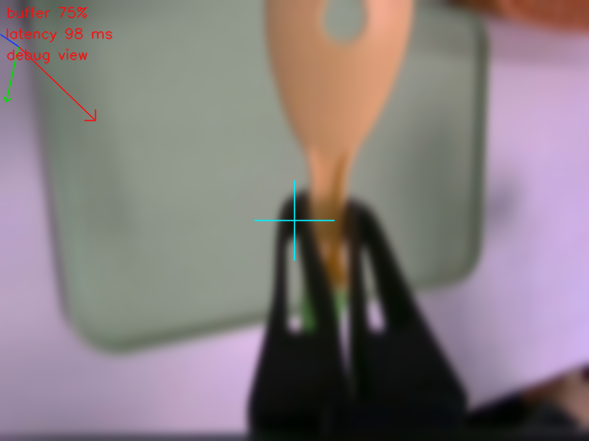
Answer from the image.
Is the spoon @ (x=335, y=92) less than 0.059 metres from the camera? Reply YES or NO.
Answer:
NO
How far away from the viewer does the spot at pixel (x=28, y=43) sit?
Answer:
0.247 metres
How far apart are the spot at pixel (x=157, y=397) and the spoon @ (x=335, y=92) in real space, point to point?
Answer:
0.284 metres
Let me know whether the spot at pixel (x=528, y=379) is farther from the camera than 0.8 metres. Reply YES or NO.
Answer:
NO
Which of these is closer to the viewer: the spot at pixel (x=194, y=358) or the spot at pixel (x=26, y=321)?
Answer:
the spot at pixel (x=26, y=321)
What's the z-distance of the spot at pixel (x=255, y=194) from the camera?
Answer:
0.317 metres
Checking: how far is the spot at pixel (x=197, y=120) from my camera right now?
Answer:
0.293 metres
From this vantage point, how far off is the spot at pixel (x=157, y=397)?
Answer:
0.304 metres
